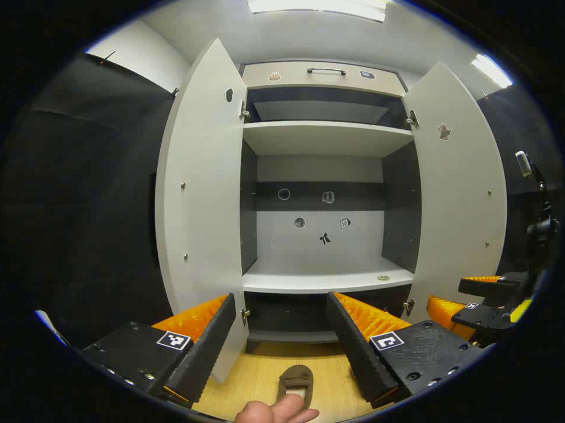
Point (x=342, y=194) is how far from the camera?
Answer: 664 mm
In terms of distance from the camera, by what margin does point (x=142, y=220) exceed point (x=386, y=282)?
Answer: 359 mm
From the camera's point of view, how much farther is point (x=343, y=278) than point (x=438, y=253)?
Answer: 125 mm
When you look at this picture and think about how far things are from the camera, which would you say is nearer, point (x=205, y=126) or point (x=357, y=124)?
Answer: Point (x=205, y=126)
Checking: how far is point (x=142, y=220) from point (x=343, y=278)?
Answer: 893 mm
